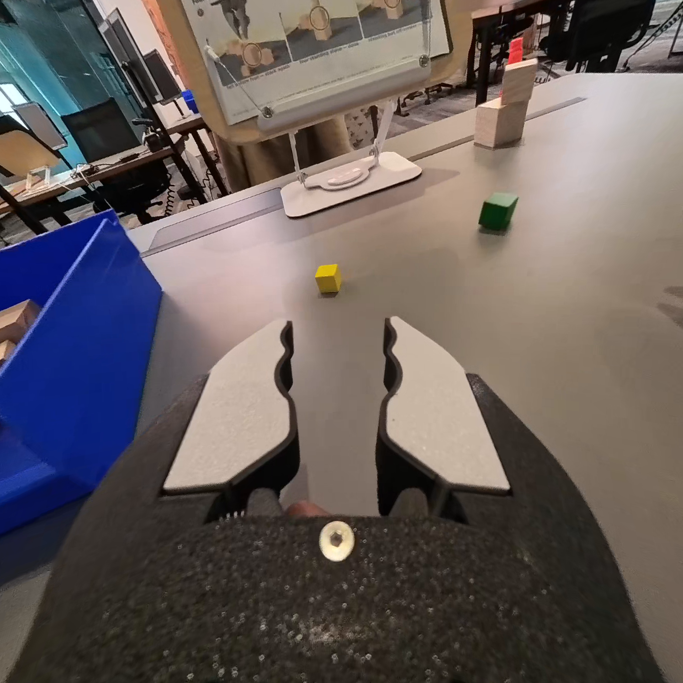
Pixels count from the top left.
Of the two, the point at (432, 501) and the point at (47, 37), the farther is the point at (47, 37).
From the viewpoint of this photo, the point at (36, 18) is 150.9 in away.
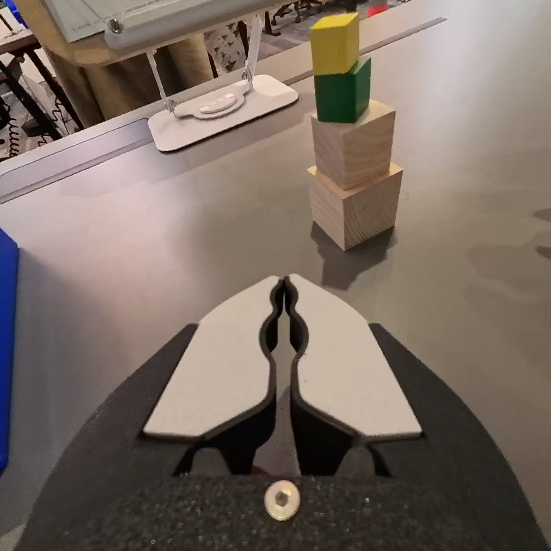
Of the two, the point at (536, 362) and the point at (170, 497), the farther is the point at (536, 362).
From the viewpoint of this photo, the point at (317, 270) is 9.0 in away.
